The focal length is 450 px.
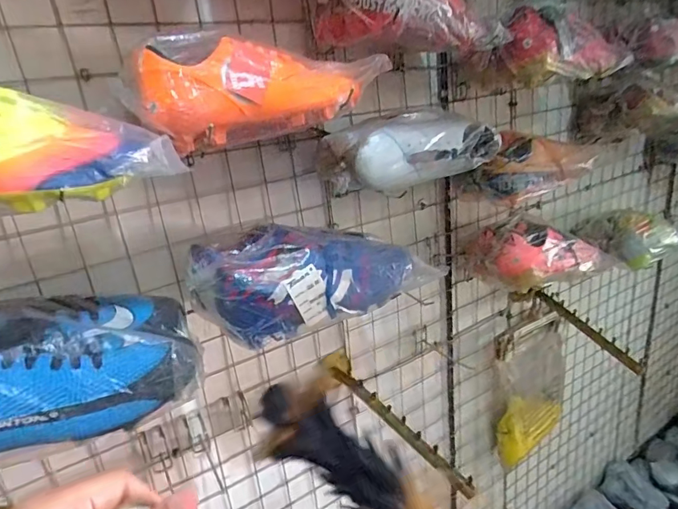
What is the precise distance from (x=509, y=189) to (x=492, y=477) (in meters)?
0.815

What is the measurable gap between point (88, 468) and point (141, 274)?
0.268 metres

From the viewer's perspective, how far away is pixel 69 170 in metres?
0.348

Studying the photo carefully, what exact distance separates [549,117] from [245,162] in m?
0.678

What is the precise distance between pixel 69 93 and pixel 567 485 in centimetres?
165.2

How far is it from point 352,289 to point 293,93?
22.5 centimetres

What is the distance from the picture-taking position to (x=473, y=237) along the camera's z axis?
89.3cm

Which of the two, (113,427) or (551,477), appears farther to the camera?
(551,477)

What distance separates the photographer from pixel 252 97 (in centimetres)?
43.0

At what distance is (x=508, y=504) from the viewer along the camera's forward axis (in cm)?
122.7

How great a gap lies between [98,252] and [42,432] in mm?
222

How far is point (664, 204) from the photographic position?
1313 millimetres

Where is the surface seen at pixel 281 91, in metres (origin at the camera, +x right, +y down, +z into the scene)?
(-0.056, -0.160, 0.441)

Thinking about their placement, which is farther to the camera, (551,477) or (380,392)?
(551,477)

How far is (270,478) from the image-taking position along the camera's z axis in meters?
0.762

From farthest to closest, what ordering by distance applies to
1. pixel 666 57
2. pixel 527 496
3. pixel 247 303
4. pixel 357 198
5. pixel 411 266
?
pixel 527 496, pixel 666 57, pixel 357 198, pixel 411 266, pixel 247 303

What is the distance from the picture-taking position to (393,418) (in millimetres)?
665

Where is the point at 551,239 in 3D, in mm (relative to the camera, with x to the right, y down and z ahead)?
(367, -25, 774)

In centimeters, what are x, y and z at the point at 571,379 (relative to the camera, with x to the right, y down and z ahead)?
(66.4, 35.6, 128.3)

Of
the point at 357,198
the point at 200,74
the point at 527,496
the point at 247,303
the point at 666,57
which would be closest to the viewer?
the point at 200,74

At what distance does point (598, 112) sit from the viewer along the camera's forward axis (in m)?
0.912

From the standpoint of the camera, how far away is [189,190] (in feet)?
1.906

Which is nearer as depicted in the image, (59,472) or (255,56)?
(255,56)
